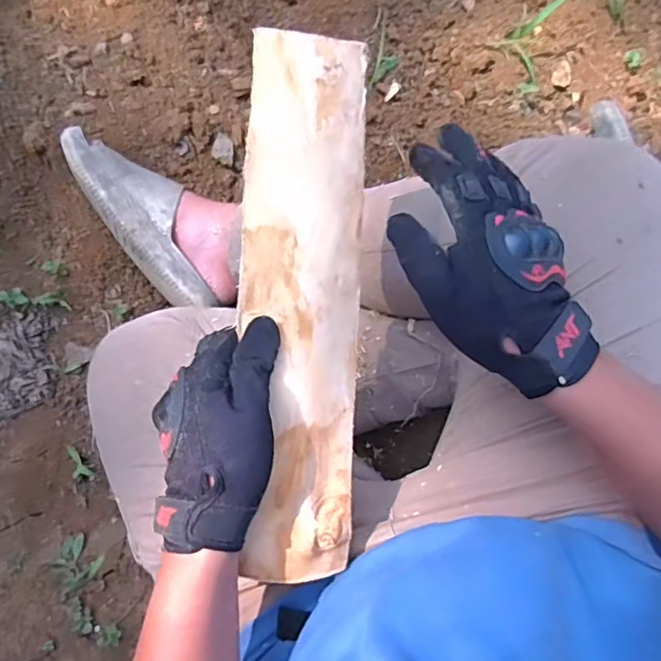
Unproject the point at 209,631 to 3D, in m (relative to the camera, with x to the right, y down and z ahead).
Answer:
(-0.075, 0.186, 0.359)

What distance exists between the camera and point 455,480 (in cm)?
50.4

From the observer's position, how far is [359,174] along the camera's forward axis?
0.418m

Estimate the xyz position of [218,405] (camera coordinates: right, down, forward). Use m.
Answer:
(-0.071, 0.047, 0.366)

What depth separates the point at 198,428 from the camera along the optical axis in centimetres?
36.3

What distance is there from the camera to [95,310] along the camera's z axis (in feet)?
2.685

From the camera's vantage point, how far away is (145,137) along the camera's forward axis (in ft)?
2.508

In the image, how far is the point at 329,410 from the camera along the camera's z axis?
427mm

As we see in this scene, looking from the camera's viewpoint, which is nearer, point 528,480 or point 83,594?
point 528,480

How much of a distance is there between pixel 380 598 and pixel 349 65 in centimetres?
36.6

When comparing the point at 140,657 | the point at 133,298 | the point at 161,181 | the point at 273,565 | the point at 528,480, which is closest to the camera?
the point at 140,657

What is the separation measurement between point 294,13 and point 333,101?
0.570 metres

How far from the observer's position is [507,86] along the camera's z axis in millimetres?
756

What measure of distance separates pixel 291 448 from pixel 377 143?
47.7 cm

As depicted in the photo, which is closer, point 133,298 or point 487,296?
point 487,296

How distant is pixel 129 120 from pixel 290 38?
17.85 inches

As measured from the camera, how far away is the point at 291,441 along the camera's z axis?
0.415 meters

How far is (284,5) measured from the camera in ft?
2.868

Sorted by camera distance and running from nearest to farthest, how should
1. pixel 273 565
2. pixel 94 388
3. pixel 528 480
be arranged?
pixel 273 565, pixel 528 480, pixel 94 388

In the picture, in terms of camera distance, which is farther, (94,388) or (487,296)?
(94,388)

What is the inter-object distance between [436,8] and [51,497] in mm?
860

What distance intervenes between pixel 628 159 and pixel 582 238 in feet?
0.262

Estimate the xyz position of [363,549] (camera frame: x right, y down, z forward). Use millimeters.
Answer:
(26, 176, 465)
